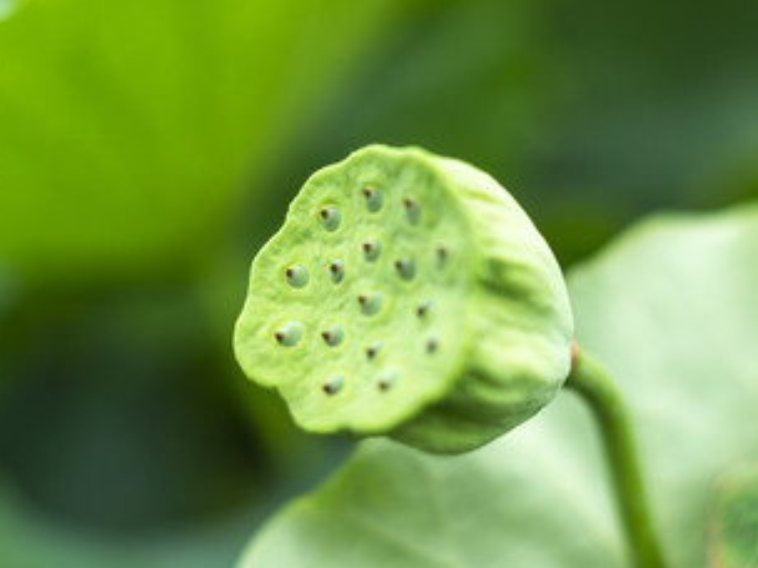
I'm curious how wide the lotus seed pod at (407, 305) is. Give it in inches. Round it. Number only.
3
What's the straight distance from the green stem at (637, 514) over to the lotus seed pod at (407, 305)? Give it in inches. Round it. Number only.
6
